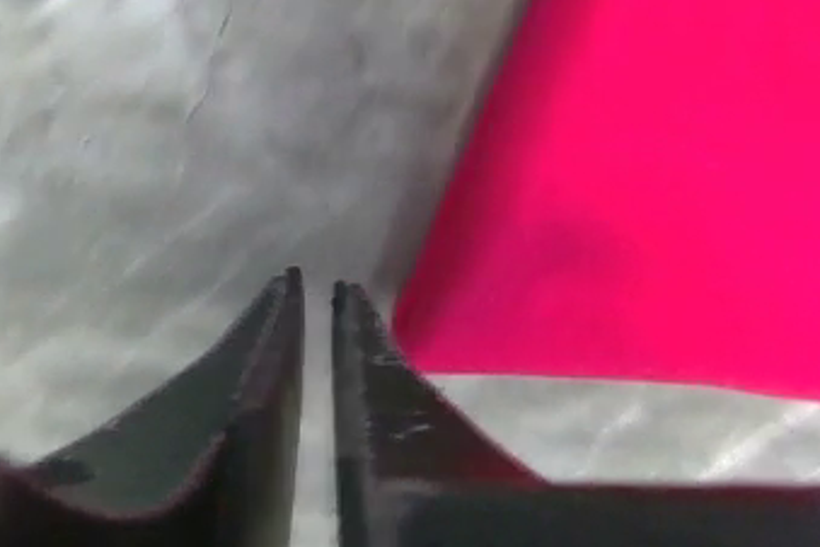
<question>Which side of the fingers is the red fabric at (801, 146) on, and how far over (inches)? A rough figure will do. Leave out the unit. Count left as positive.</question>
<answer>-3</answer>
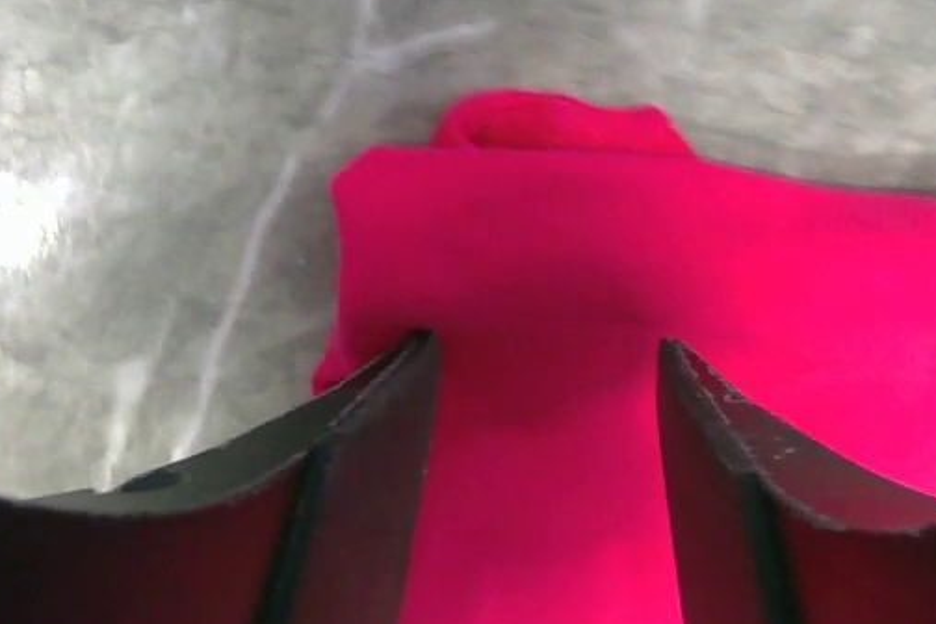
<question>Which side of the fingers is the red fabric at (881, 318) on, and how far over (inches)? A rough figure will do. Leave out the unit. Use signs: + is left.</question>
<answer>-4</answer>
